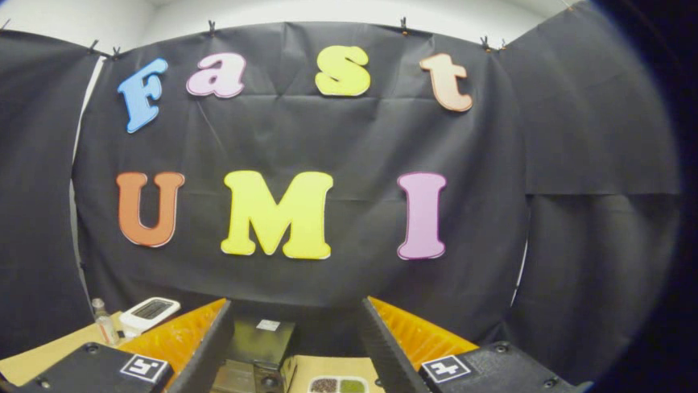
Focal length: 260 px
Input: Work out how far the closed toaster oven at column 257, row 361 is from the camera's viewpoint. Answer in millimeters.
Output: approx. 394 millimeters
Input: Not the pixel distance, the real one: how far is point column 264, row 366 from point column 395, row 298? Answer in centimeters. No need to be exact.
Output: approx. 50 centimeters
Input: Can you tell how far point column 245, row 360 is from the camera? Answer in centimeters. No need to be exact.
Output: approx. 39 centimeters
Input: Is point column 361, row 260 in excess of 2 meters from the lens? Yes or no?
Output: no
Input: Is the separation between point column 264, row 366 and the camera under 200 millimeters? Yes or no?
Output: no
